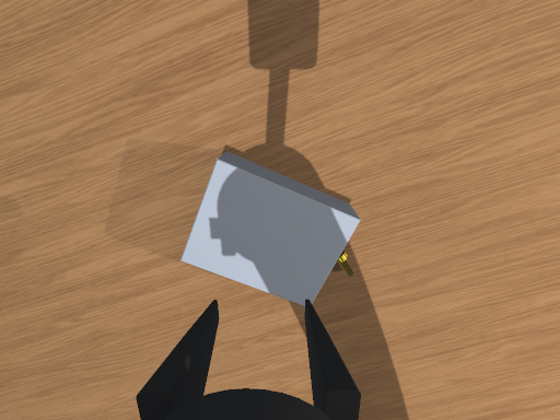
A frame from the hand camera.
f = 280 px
(1) How much distance separates the camera from the box located at 268,230? Give it in inches.
Solution: 9.1 in
(2) Quick one: depth of pixel 41,330? Give it in inches.
Solution: 12.6 in
(3) How far back from the lens is the bolt located at 345,264? Give it in inches.
Solution: 10.9 in
